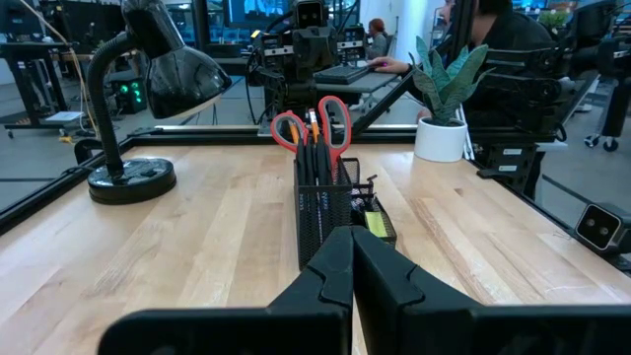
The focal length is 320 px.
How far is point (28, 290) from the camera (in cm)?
31.6
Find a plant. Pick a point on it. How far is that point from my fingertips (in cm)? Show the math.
Where the fingertips would meet: at (347, 237), depth ~ 11.0 cm
Plant: at (448, 85), depth ~ 60.5 cm
Forward = object depth - fingertip depth = 60.5 - 11.0 = 49.5 cm
Right of the fingertips ~ 23.7 cm
Down from the fingertips ~ -20.2 cm
Distance = sqrt(forward**2 + right**2 + down**2) = sqrt(49.5**2 + 23.7**2 + (-20.2)**2) = 58.5 cm
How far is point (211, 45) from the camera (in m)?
1.397
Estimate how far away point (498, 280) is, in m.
0.335
